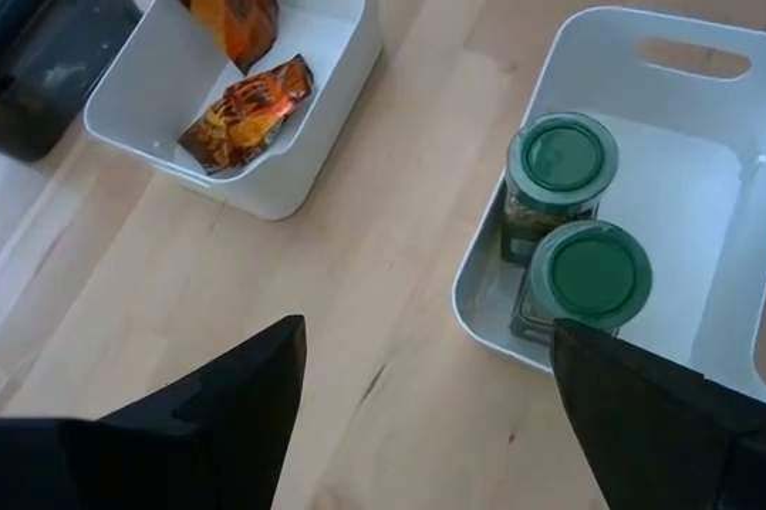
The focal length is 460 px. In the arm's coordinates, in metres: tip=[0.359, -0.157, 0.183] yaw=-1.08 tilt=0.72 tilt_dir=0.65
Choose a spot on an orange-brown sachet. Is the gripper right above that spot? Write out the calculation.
Orange-brown sachet: at (225, 139)
Spot straight below the gripper: (438, 395)
Offset right in the picture ≈ -0.143 m
Offset up in the picture ≈ 0.180 m
Picture right, in the arm's axes = (cos(yaw), sin(yaw)) = (cos(-1.08), sin(-1.08)) = (0.471, -0.882)
Picture up, in the arm's axes = (-sin(yaw), cos(yaw)) = (0.882, 0.471)
Move = offset right · picture right + offset up · picture up = -0.143 · (0.471, -0.882) + 0.180 · (0.882, 0.471) = (0.091, 0.211) m
Target = tip + move = (0.359, -0.157) + (0.091, 0.211) = (0.450, 0.054) m
Length of the move = √(0.091² + 0.211²) = 0.230 m
Lined up (within 0.02 m)? 0.230 ≥ 0.02, so no
